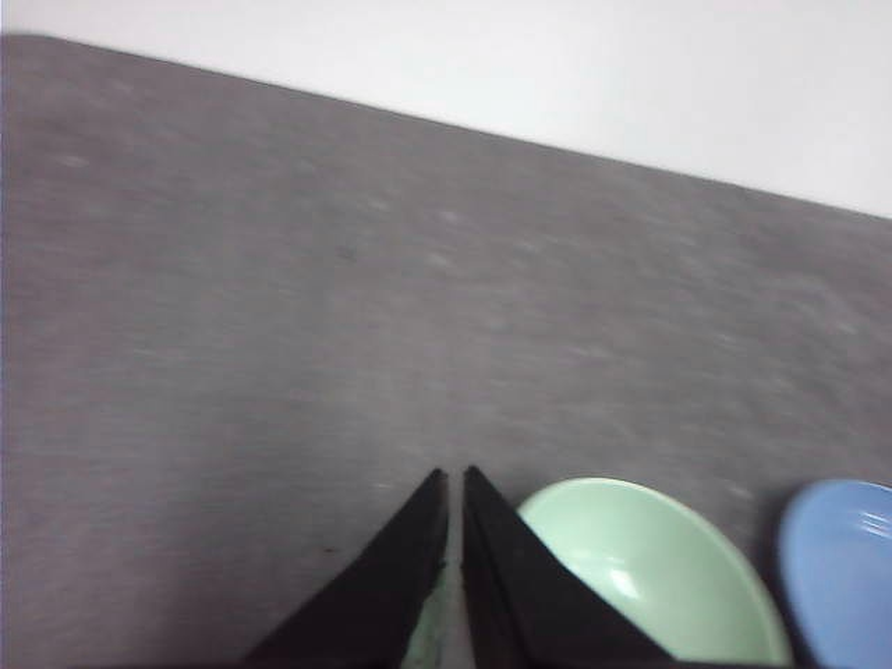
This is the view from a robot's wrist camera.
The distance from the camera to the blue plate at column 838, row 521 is 16.4 inches.
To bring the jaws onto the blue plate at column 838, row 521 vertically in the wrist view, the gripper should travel 7.5 inches down.
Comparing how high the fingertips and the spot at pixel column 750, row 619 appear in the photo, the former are higher.
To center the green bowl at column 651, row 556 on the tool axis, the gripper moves 4.0 inches to the right and 6.2 inches down.
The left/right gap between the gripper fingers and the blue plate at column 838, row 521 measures 9.8 inches to the right.
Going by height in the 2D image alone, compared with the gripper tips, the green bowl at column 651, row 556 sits lower.
